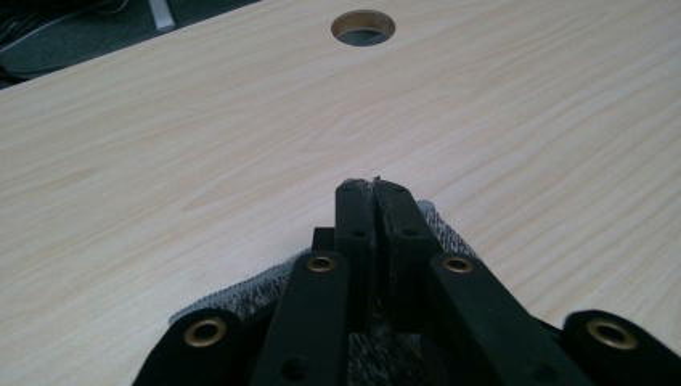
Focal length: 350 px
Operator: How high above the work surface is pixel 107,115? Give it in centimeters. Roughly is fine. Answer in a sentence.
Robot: Measured up from the work surface, pixel 107,115 is at 0 cm.
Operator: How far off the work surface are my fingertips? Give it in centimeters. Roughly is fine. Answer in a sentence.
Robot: The tool tip's height over the work surface is 6 cm.
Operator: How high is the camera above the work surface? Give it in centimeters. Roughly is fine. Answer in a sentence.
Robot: The lens's height over the work surface is 16 cm.
